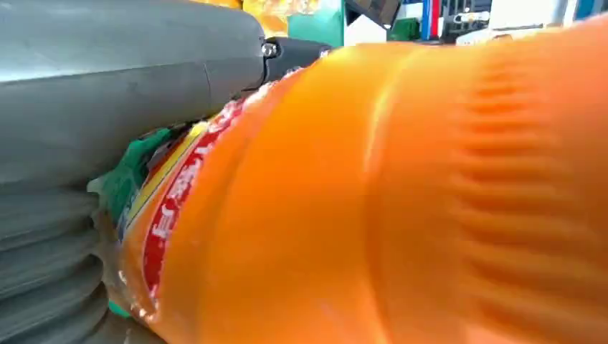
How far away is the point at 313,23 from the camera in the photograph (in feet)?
2.162

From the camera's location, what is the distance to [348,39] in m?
0.850

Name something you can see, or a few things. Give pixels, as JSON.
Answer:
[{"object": "bottle", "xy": [401, 200]}]

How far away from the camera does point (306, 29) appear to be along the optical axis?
637 millimetres
